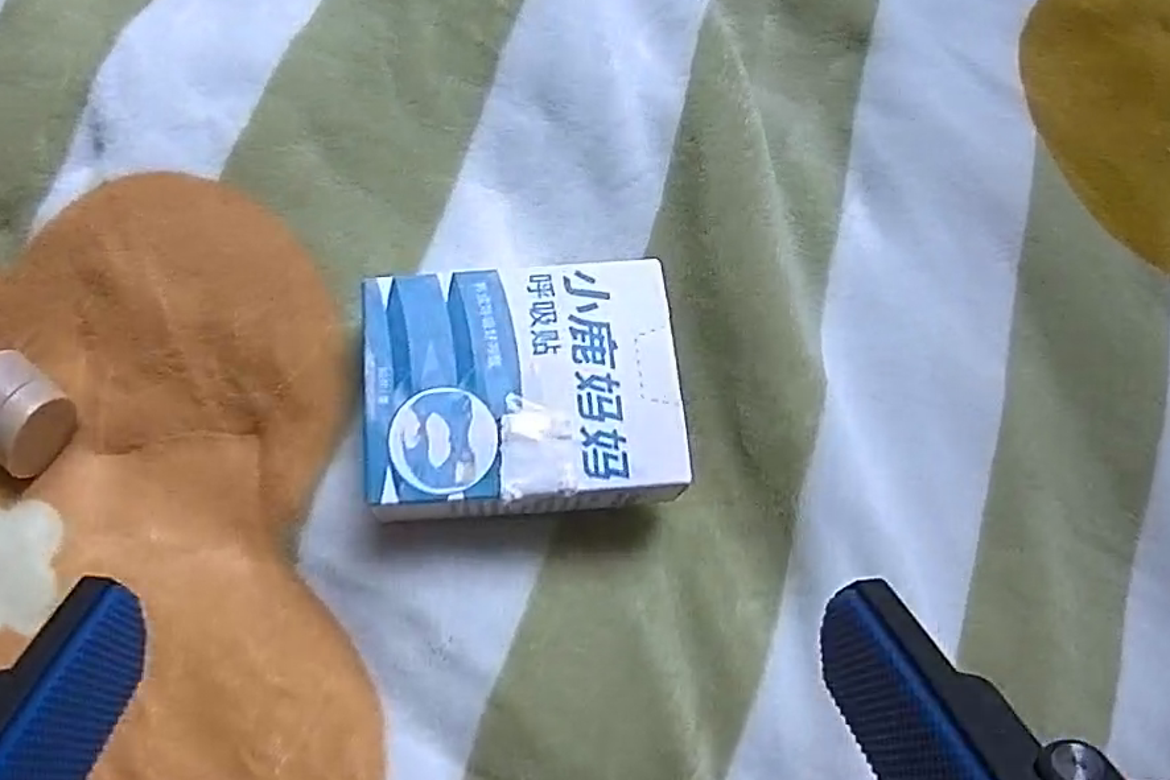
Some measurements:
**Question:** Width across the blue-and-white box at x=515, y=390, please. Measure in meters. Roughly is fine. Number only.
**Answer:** 0.08

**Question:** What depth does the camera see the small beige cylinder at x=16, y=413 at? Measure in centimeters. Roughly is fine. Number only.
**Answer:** 22

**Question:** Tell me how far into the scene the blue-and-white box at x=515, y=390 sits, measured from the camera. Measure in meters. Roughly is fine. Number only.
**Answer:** 0.20

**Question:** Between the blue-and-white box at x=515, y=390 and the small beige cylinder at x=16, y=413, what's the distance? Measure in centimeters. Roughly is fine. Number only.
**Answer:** 15

